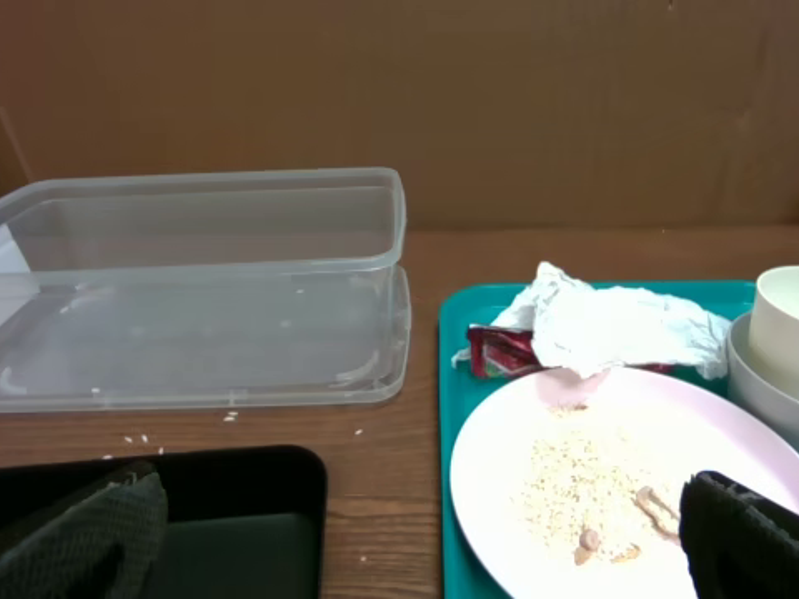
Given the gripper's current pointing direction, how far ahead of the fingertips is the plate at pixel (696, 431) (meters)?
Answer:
0.181
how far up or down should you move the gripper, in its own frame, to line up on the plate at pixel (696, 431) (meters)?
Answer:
down by 0.136
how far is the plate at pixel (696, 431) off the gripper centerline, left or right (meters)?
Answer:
right by 0.158
